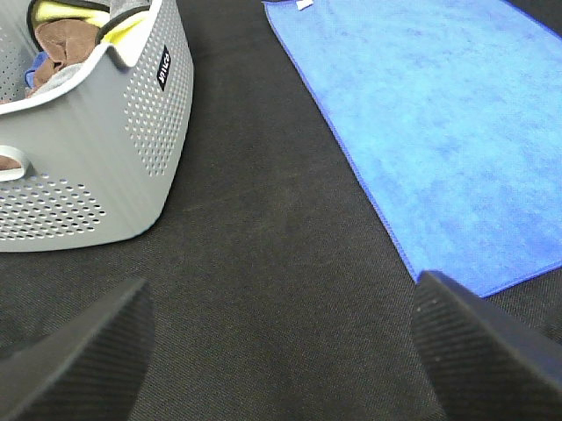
Operator: I need to know whether the basket located at x=97, y=149 is less than 40 cm from the hand's fingertips.
a. Yes
b. No
Robot: a
